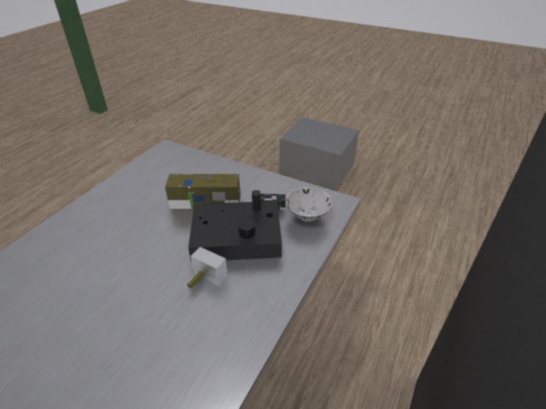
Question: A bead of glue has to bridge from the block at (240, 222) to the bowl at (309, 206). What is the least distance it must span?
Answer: About 2.0 cm.

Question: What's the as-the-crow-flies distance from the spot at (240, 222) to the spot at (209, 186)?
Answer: About 15.4 cm.

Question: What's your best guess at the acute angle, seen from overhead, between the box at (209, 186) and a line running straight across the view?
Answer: About 0°.

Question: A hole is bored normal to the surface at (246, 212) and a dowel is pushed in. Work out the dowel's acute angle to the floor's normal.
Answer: About 0°.

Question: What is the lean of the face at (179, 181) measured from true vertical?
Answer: About 90°.

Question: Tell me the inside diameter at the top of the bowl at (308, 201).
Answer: About 10.7 cm.

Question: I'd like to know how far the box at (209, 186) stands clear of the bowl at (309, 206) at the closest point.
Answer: About 11.8 cm.

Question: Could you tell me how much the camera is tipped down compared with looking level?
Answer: About 40°.

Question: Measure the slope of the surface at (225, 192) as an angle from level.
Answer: About 90°.

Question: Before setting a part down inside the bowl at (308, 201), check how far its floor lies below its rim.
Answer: About 4.4 cm.

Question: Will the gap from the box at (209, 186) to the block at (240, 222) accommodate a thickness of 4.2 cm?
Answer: No.

